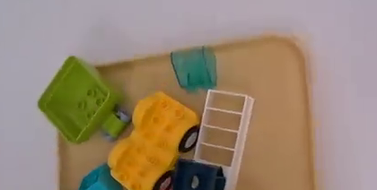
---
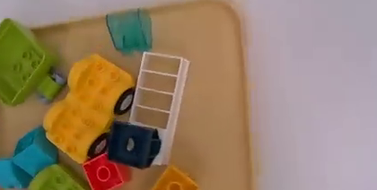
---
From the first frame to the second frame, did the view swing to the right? yes
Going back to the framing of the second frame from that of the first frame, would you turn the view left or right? right
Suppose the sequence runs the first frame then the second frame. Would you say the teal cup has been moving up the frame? yes
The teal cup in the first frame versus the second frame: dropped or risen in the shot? dropped
